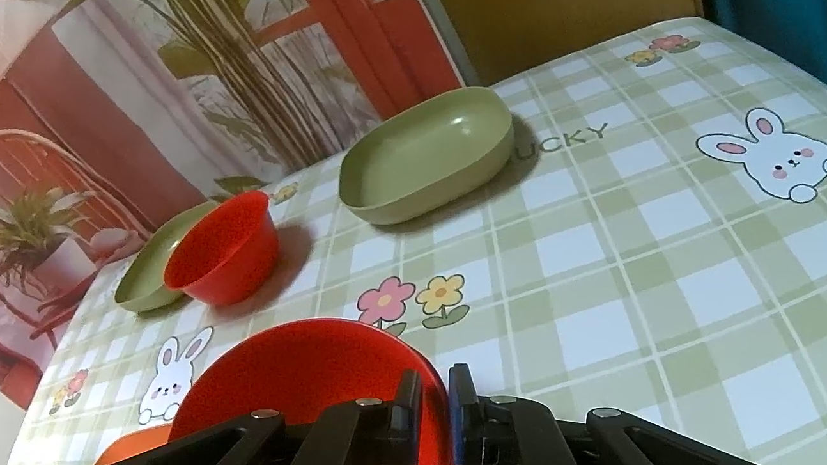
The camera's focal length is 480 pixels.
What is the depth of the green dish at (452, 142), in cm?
37.9
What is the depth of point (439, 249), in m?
0.322
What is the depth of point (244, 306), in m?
0.380
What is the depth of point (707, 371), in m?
0.181
